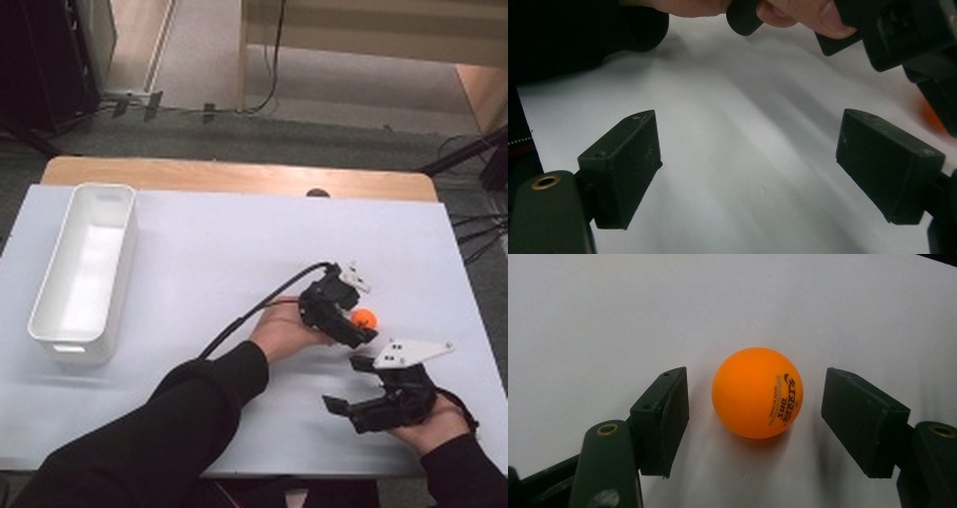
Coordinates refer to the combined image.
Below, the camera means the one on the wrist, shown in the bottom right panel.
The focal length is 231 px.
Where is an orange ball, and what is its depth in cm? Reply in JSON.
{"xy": [758, 393], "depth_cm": 8.5}
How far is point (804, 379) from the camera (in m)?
0.133
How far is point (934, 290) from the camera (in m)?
0.187
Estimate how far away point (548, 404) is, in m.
0.107
